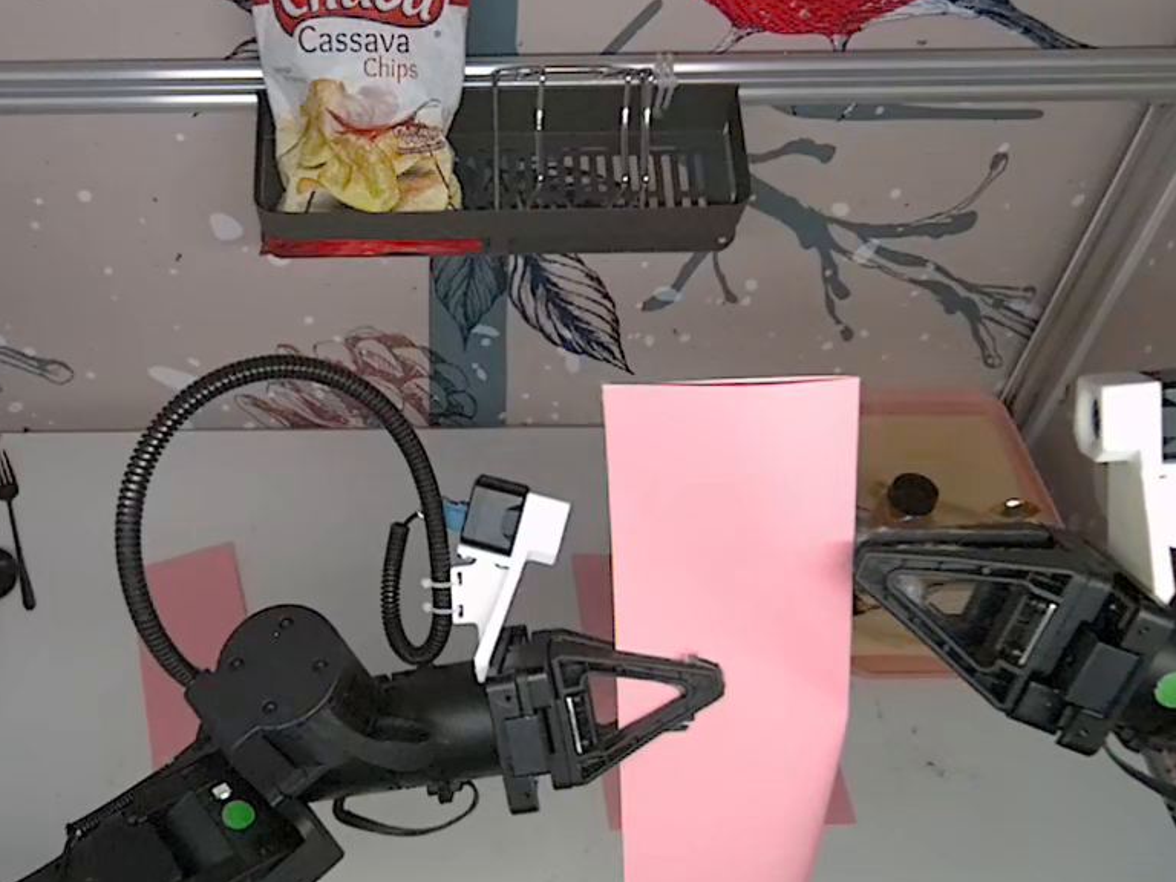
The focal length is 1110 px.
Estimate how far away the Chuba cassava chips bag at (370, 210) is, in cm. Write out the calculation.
Physical span ≈ 14.4 cm
Edge pixels: (280, 210), (460, 210)
Apparent span = 460 − 280 = 180 px
Distance from the camera = focal length × physical span ÷ apparent span = 1110 × 14.4 ÷ 180 = 88.8 cm
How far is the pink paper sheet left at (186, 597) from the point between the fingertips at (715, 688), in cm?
69.2
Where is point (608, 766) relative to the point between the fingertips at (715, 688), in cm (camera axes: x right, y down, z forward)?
-5.1, 3.6, -0.4
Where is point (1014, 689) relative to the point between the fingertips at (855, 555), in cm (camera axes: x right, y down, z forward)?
5.1, 5.3, -3.2
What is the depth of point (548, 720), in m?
0.513
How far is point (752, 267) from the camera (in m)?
1.156
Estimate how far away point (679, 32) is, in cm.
96.2
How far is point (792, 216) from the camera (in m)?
1.107
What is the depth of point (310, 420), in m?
1.274
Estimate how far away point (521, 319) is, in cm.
119.4
